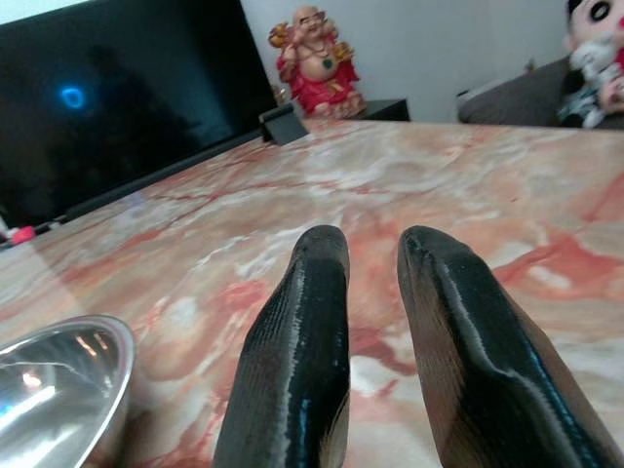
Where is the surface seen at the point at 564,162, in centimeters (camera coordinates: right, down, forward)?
(21.3, -5.3, 32.0)

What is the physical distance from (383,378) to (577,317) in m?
0.101

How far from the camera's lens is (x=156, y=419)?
0.217m

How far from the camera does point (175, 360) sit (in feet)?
0.853

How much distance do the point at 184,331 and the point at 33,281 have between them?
36.8cm

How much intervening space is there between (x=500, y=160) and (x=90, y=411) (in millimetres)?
376

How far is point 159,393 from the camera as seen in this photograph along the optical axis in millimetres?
234

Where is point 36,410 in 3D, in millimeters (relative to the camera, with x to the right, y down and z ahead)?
(-157, 108, 226)

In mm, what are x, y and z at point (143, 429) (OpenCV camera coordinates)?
(-90, 112, 213)

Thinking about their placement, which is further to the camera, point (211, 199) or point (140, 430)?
point (211, 199)

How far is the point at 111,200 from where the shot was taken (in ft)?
2.752

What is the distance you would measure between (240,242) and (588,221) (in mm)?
295

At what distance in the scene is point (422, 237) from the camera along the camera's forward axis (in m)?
0.087

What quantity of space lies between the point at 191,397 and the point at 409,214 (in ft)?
0.715

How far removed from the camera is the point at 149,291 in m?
0.375

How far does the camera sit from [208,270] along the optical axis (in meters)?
0.370

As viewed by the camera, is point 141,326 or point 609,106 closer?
point 141,326

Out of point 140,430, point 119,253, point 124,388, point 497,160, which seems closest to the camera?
point 124,388

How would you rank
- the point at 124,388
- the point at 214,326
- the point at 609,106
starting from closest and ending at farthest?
the point at 124,388 → the point at 214,326 → the point at 609,106

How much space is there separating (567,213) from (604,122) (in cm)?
109.5

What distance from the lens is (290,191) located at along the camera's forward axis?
49.3 centimetres

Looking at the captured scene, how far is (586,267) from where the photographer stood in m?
0.215

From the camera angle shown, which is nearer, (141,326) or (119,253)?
(141,326)
